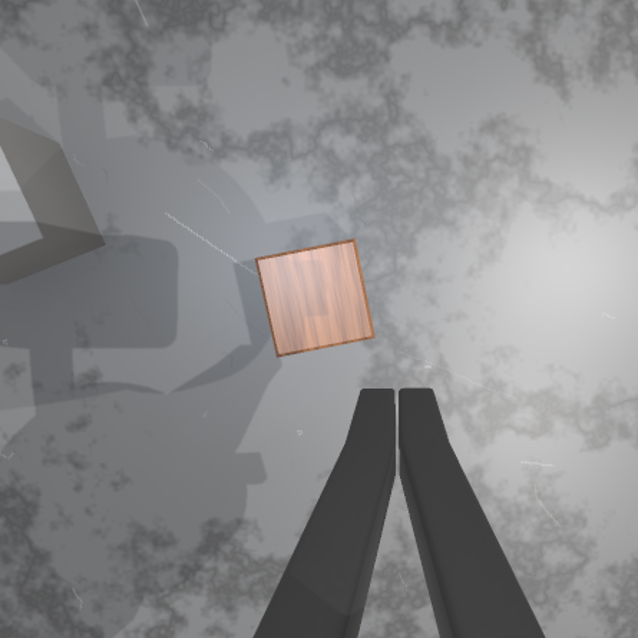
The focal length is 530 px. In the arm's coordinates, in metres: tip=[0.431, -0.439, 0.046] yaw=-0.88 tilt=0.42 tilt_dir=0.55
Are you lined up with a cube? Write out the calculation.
Cube: at (316, 297)
Spot straight below the gripper: (379, 341)
Offset right in the picture ≈ -0.023 m
Offset up in the picture ≈ 0.021 m
Picture right, in the arm's axes = (cos(yaw), sin(yaw)) = (cos(-0.88), sin(-0.88)) = (0.637, -0.771)
Picture up, in the arm's axes = (-sin(yaw), cos(yaw)) = (0.771, 0.637)
Move = offset right · picture right + offset up · picture up = -0.023 · (0.637, -0.771) + 0.021 · (0.771, 0.637) = (0.002, 0.031) m
Target = tip + move = (0.431, -0.439) + (0.002, 0.031) = (0.433, -0.408) m
Length of the move = √(0.002² + 0.031²) = 0.031 m
Lined up (within 0.02 m)? 0.031 ≥ 0.02, so no
